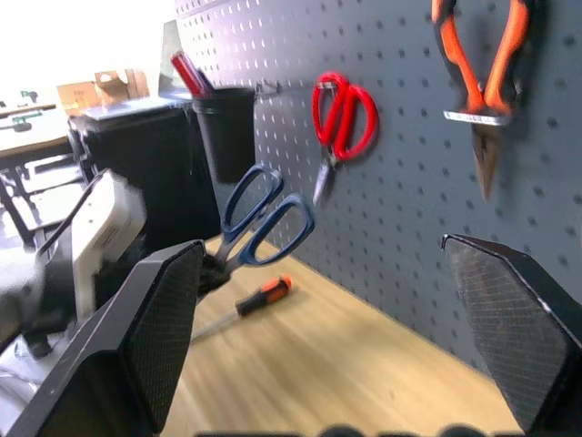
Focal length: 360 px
1. camera to the spot at (392, 152) distance pls
I need it in inches.
13.5 inches.
2. The spot at (145, 405) is how far from the camera? I need it in inches.
I'd estimate 2.7 inches.
3. From the camera's viewpoint, is the spot at (560, 247) closer in than the spot at (205, 325)? Yes or no?
Yes
4. How much distance separates the camera from the spot at (291, 147)? I need it in inches.
Depth: 18.7 inches.
5. Find the depth of the spot at (567, 263). I need it in inches.
Estimated at 9.9 inches.
6. The spot at (450, 174) is how far from the spot at (567, 263)? I need it in inches.
About 4.1 inches.
7. Along the viewing direction, how far away is the spot at (450, 174)? I need it in inches.
Roughly 11.8 inches.
